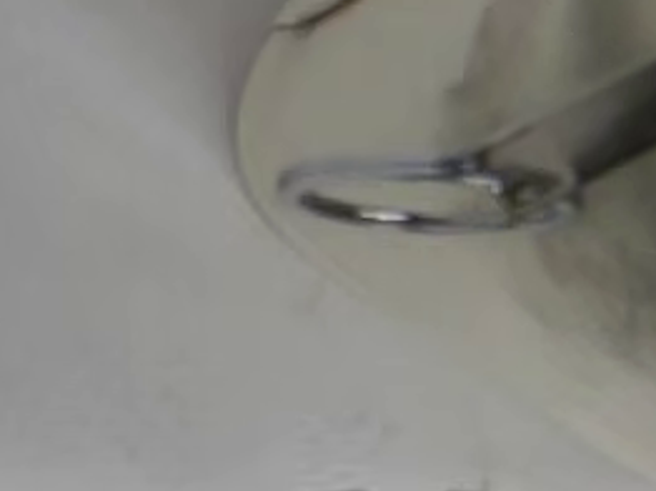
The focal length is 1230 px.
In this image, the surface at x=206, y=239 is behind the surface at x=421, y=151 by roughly 6.6 cm.
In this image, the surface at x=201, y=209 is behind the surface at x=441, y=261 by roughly 4.3 cm.
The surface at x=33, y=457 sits 20.7 cm from the camera.
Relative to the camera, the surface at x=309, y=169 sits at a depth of 20.1 cm.
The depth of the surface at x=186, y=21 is 22.2 cm.
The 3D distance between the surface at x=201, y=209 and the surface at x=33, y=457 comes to 5.1 cm.
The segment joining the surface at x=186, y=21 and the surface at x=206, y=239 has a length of 3.9 cm.
